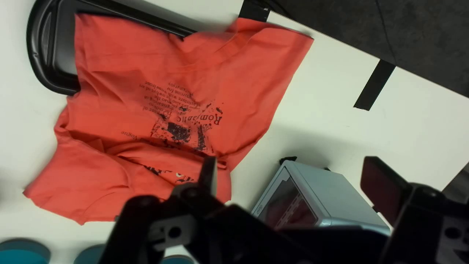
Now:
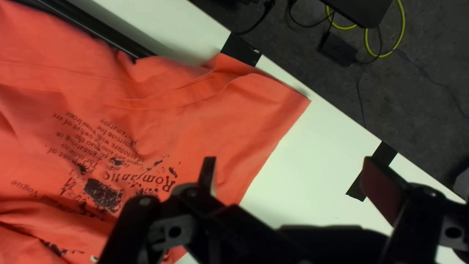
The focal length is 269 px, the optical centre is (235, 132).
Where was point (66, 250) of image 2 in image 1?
[160, 171]
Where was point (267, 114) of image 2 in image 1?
[281, 57]
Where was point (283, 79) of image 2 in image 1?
[290, 26]
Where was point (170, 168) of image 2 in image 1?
[216, 108]
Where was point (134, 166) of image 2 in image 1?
[194, 110]
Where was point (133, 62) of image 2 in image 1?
[181, 40]
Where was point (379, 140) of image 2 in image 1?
[378, 60]
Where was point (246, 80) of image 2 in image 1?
[261, 34]
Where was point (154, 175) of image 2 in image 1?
[207, 114]
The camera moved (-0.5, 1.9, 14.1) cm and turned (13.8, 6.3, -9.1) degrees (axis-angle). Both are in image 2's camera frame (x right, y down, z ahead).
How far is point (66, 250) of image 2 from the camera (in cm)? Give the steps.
Match in image 1: (160, 171)
Lens distortion: small
Without the rotation = (160, 171) rotated by (-13.8, -6.3, 9.1) degrees = (110, 227)
Shift in x = 110 - 66 = 44 px
Pixels from centre = 110 - 235 = -125 px
Depth = (focal length * move right - pixels from centre * move ahead) / shift = (269 * (-0.5) - (-125) * 14.1) / 44 = (-134.5 - (-1762.5)) / 44 = 1628 / 44 = 37.0 cm
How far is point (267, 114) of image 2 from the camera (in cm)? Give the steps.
Match in image 1: (281, 57)
Lens distortion: small
Without the rotation = (281, 57) rotated by (-13.8, -6.3, 9.1) degrees = (256, 129)
Shift in y = 129 - 114 = 15 px
Pixels from centre = 129 - 132 = -3 px
Depth = (focal length * move down - pixels from centre * move ahead) / shift = (269 * 1.9 - (-3) * 14.1) / 15 = (511.1 - (-42.3)) / 15 = 553.4 / 15 = 36.9 cm
